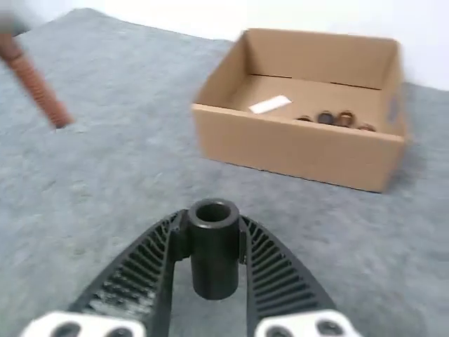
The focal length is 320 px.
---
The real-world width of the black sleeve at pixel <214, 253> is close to 2.2 cm.
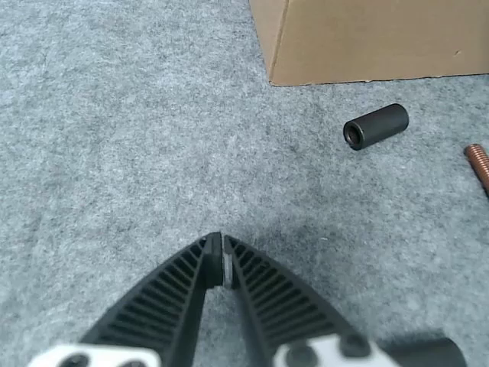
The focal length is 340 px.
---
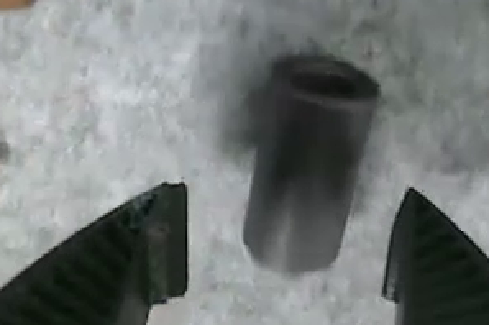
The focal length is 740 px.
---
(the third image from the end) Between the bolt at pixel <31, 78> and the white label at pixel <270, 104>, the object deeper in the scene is the white label.
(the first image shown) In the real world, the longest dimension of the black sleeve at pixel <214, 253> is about 4.3 cm.
